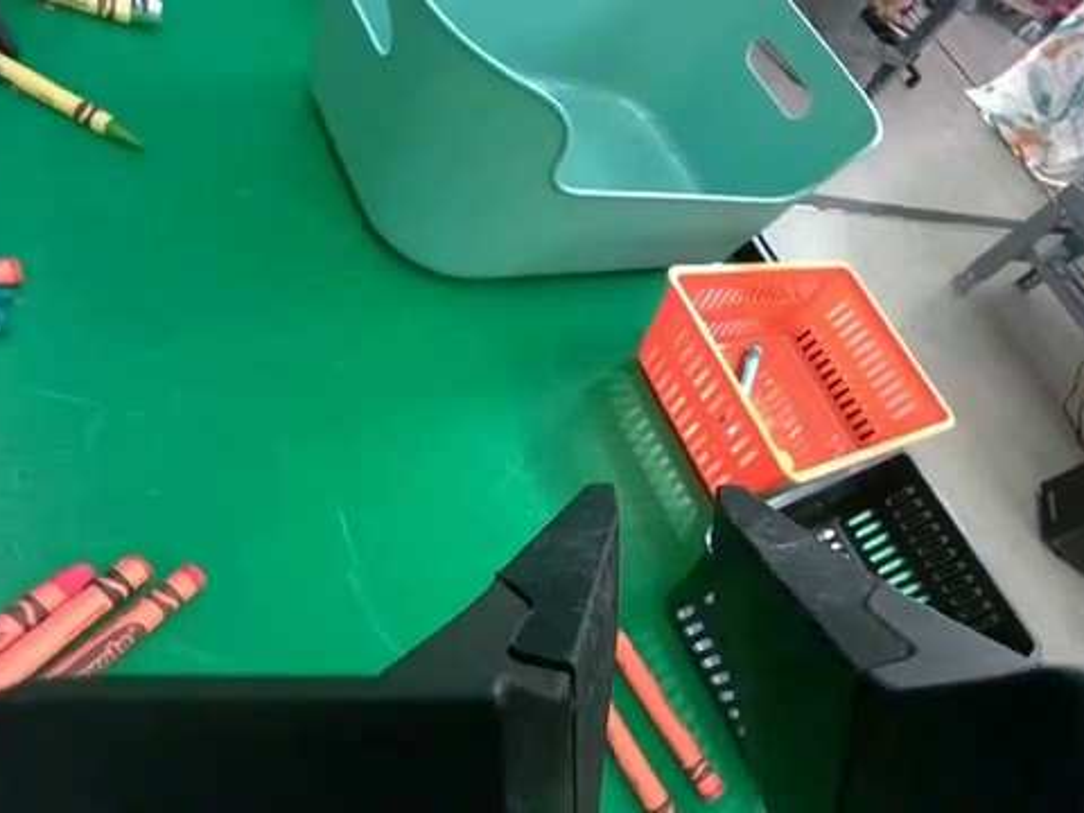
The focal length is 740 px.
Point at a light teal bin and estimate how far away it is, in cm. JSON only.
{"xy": [565, 136], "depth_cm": 26.1}
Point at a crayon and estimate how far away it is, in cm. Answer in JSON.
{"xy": [637, 674], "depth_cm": 27.6}
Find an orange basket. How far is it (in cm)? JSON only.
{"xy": [843, 403], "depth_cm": 43.4}
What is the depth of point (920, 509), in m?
0.361
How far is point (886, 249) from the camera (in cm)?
270.5
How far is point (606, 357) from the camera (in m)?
0.369
